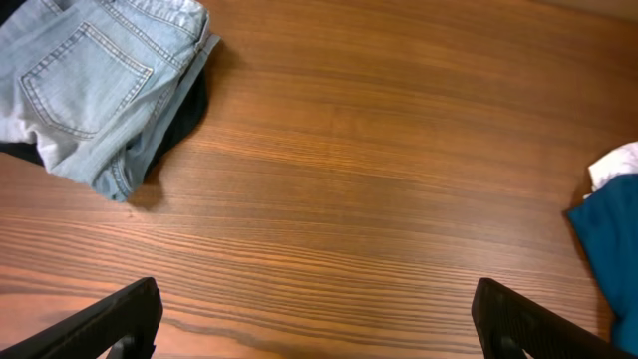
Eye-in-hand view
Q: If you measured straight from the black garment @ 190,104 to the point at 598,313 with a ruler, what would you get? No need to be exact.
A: Roughly 703 mm
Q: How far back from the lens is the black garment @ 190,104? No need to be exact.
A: Roughly 453 mm
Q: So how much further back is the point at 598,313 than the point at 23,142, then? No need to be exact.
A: Roughly 116 mm
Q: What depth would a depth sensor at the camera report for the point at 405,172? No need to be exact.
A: Roughly 502 mm
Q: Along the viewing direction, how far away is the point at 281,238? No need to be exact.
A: Roughly 455 mm
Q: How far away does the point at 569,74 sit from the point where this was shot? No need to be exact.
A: Roughly 587 mm
